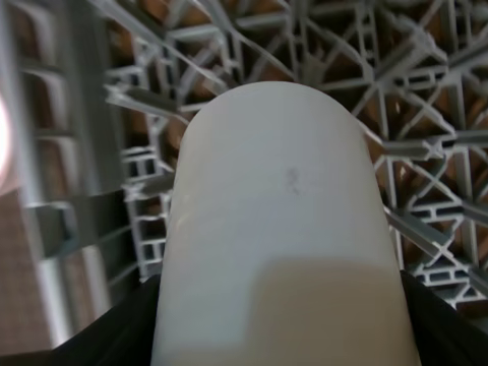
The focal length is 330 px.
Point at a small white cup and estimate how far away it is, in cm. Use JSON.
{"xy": [283, 212], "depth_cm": 7.7}
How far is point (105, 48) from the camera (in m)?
0.252
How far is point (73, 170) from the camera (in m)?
0.208
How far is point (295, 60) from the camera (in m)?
0.245
